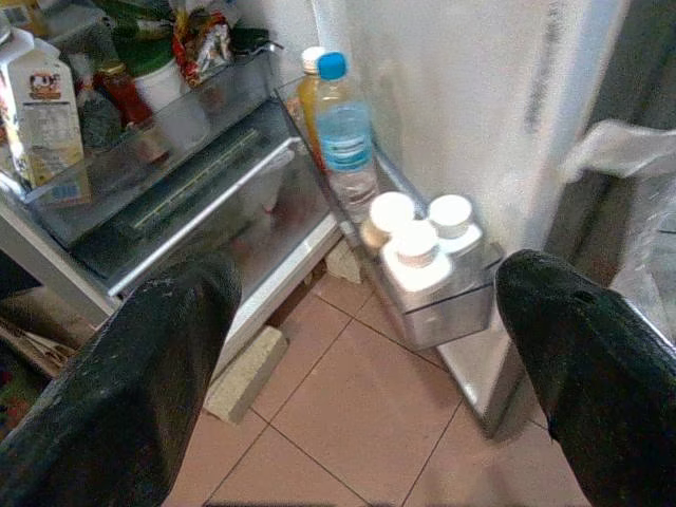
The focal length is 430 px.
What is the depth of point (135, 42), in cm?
62.9
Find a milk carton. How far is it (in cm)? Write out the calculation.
Location: (42, 111)
Edges: (27, 32), (50, 178)
Size in pixels = √((50 − 27)² + (178 − 32)²) = 148 px
Real size ≈ 17.6 cm
Depth = focal length × real size ÷ size in pixels = 430 × 17.6 ÷ 148 = 51.1 cm
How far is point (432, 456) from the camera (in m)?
0.758
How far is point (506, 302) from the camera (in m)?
0.096
